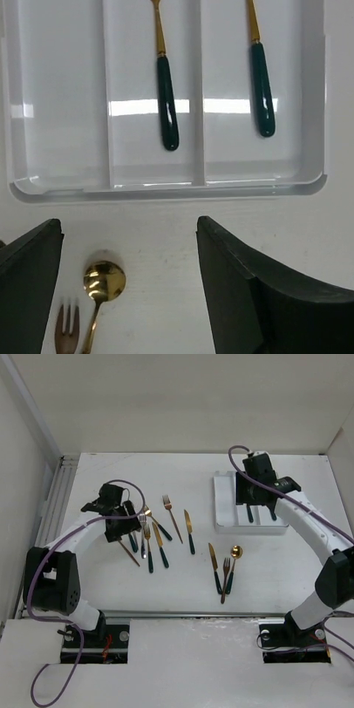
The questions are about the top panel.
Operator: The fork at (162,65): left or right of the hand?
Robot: Right!
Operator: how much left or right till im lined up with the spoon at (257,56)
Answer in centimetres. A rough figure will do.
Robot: 11 centimetres right, more or less.
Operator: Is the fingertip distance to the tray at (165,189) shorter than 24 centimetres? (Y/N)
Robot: Y
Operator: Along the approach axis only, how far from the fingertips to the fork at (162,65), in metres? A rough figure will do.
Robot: 0.19 metres more.
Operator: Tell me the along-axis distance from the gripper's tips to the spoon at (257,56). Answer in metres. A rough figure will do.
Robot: 0.20 metres ahead.
